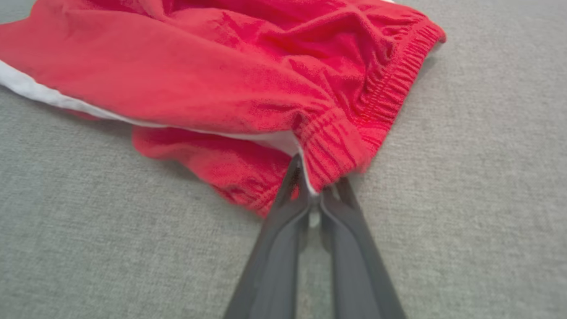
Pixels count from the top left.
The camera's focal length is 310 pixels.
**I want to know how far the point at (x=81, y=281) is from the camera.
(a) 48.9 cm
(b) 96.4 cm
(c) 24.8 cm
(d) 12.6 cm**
d

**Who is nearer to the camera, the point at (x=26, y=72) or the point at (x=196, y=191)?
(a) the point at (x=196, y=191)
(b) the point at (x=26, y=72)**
a

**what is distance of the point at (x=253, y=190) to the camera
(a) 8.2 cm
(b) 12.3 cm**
b

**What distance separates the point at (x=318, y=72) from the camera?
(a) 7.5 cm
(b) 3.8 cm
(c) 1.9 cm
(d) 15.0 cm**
d

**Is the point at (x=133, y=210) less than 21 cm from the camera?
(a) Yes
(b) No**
a

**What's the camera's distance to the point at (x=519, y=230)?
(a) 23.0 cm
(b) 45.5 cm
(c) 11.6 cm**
c

